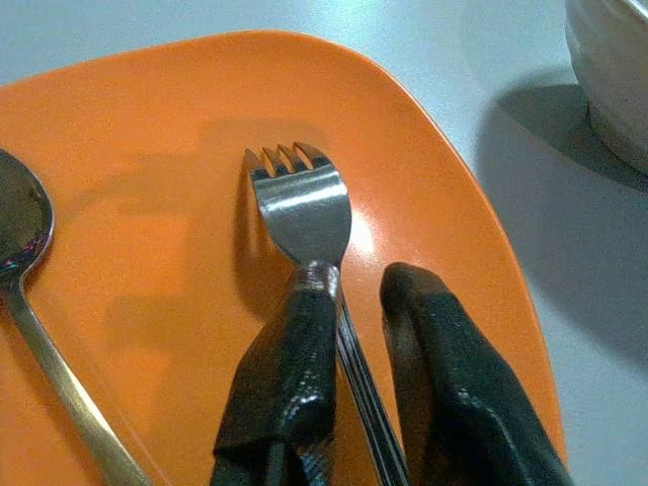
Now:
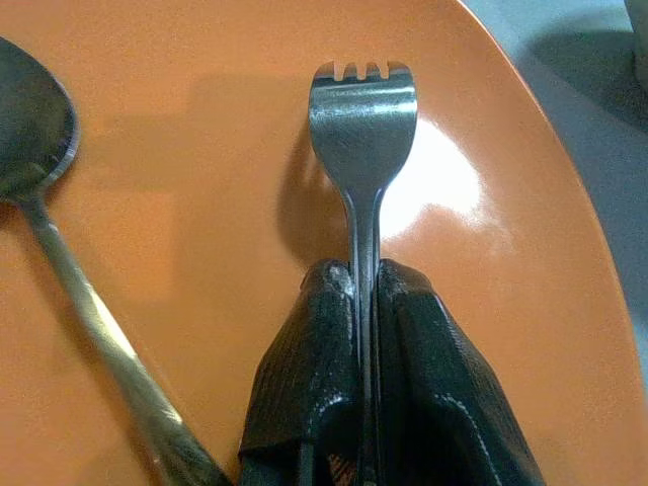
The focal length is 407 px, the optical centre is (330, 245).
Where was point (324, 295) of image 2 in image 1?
on the gripper
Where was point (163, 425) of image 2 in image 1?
moved
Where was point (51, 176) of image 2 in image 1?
moved
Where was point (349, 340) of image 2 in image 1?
on the gripper
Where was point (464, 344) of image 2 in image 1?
on the gripper
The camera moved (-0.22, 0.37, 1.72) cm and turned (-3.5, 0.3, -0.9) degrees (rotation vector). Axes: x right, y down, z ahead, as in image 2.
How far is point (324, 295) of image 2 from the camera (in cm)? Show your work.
Match in image 1: it moves with the camera, so can't triangulate
Estimated depth: about 7.7 cm
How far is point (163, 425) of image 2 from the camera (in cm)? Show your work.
Match in image 1: it moved, so can't triangulate
Estimated depth: about 8.6 cm
